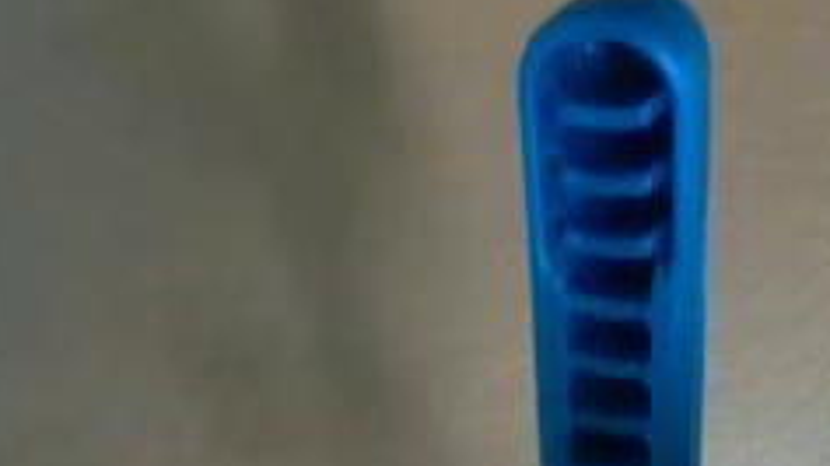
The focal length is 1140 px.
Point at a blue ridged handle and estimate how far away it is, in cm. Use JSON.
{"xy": [614, 71], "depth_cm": 7.1}
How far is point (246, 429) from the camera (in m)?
0.207
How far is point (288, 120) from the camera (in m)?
0.172
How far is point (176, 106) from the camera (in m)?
0.178
